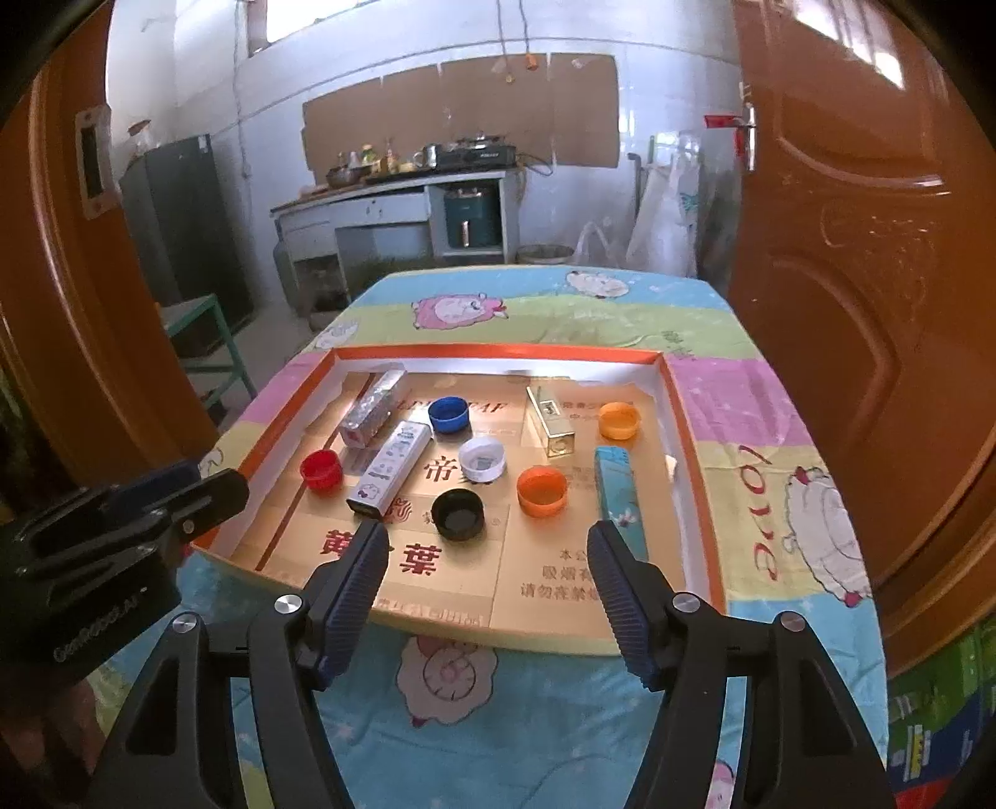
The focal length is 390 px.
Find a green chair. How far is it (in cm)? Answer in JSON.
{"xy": [230, 338], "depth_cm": 133.1}
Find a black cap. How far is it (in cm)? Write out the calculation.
Pixel: (458, 514)
Edges: (451, 489), (465, 542)
Size in pixels = √((465 - 451)² + (542 - 489)²) = 55 px
Physical size ≈ 3.3 cm
Distance = focal length × physical size / size in pixels = 390 × 3.3 / 55 = 23.4 cm
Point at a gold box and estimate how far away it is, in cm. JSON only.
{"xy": [551, 420], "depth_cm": 25.5}
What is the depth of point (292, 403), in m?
0.288
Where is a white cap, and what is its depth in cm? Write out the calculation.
Pixel: (481, 458)
Edges: (459, 464), (506, 455)
Size in pixels = √((506 - 459)² + (464 - 455)²) = 48 px
Physical size ≈ 3.0 cm
Distance = focal length × physical size / size in pixels = 390 × 3.0 / 48 = 24.4 cm
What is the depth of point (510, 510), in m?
0.226
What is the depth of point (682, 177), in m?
1.002
